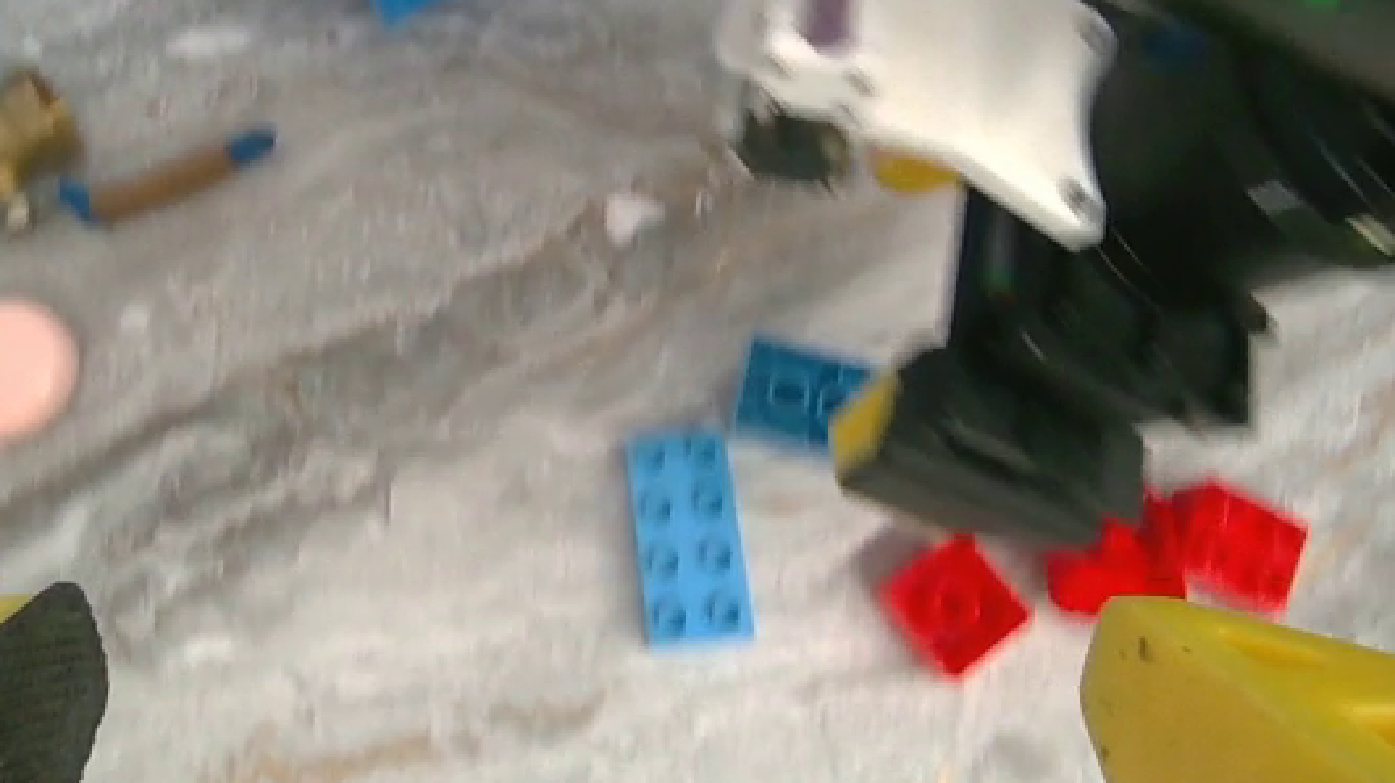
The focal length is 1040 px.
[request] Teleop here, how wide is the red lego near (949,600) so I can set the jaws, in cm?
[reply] 3.3 cm.
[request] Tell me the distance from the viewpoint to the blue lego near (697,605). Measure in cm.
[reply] 30.8 cm.
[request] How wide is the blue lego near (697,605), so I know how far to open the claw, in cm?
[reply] 3.2 cm.
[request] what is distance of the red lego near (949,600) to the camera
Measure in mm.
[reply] 307 mm.
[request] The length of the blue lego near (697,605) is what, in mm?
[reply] 63 mm.
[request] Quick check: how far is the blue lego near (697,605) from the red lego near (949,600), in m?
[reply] 0.076 m.
